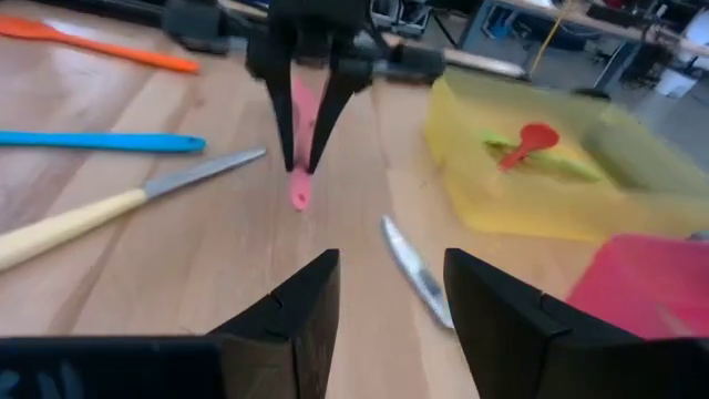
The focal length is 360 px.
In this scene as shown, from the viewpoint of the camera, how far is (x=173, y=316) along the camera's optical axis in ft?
0.634

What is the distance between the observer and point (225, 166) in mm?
282

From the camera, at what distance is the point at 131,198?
23.2cm

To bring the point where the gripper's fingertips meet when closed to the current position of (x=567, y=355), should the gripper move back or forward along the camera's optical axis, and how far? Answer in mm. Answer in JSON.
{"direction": "back", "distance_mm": 56}

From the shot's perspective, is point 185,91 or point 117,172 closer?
point 117,172

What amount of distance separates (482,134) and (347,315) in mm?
275

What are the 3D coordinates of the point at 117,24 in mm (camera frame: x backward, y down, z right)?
(-413, -205, -280)

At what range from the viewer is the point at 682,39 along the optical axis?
2.261 meters

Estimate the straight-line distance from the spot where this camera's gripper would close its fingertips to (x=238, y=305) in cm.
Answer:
13.3

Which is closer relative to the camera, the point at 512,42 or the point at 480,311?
the point at 480,311

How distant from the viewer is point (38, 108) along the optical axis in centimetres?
28.3

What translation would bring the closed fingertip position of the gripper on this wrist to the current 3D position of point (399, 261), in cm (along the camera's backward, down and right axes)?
(-15.0, 2.5, 2.0)

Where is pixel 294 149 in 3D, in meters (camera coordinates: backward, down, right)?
(-0.266, -0.038, -0.047)

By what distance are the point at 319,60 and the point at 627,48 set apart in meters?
3.053

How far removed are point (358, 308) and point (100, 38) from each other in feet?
1.316

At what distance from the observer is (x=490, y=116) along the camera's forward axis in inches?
16.85

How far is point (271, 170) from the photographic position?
0.298 metres

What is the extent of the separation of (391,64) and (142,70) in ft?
0.869

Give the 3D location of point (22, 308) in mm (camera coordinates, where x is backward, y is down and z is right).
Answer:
(-177, 54, -168)

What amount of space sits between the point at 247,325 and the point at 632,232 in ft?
1.246

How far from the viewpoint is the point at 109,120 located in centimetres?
29.3

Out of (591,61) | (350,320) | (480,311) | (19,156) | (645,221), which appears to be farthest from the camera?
(591,61)

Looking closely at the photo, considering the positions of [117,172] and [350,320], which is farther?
[117,172]

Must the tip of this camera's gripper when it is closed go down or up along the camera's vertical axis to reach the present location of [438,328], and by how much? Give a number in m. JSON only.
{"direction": "down", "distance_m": 0.064}

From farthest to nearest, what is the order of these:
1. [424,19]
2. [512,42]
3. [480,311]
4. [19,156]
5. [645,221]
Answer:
[512,42] → [424,19] → [645,221] → [19,156] → [480,311]

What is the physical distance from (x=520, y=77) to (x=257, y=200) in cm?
52.3

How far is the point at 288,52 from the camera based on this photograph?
0.233 meters
